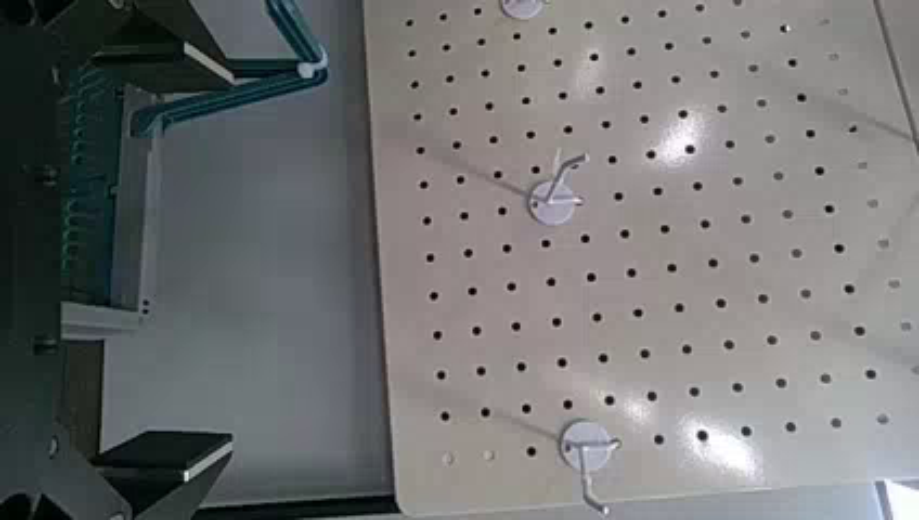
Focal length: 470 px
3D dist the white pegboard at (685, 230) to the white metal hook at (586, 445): 168 millimetres
